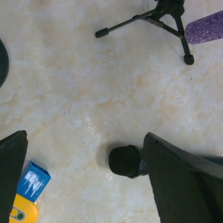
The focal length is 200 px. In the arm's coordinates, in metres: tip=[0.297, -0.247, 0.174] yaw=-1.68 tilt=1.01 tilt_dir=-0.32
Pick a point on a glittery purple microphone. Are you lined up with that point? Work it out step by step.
Glittery purple microphone: at (222, 23)
Going straight down, the gripper lands at: (50, 135)
Error right in the image ~ 0.207 m
Error up in the image ~ 0.148 m
Image right, in the arm's axes = (cos(yaw), sin(yaw)) = (cos(-1.68), sin(-1.68)) = (-0.109, -0.994)
Image up, in the arm's axes = (-sin(yaw), cos(yaw)) = (0.994, -0.109)
Move = error right * image right + error up * image up = 0.207 * (-0.109, -0.994) + 0.148 * (0.994, -0.109) = (0.125, -0.222) m
New position = tip + move = (0.297, -0.247) + (0.125, -0.222) = (0.422, -0.469) m
Distance to move = sqrt(0.125**2 + (-0.222)**2) = 0.255 m
Lined up (within 0.02 m)? 0.255 >= 0.02, so no
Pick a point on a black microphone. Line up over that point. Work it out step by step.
Black microphone: at (124, 161)
Going straight down, the gripper lands at: (50, 135)
Error right in the image ~ 0.101 m
Error up in the image ~ -0.036 m
Image right, in the arm's axes = (cos(yaw), sin(yaw)) = (cos(-1.68), sin(-1.68)) = (-0.109, -0.994)
Image up, in the arm's axes = (-sin(yaw), cos(yaw)) = (0.994, -0.109)
Move = error right * image right + error up * image up = 0.101 * (-0.109, -0.994) + (-0.036) * (0.994, -0.109) = (-0.047, -0.096) m
New position = tip + move = (0.297, -0.247) + (-0.047, -0.096) = (0.250, -0.343) m
Distance to move = sqrt((-0.047)**2 + (-0.096)**2) = 0.107 m
Already lined up (within 0.02 m)? 0.107 >= 0.02, so no
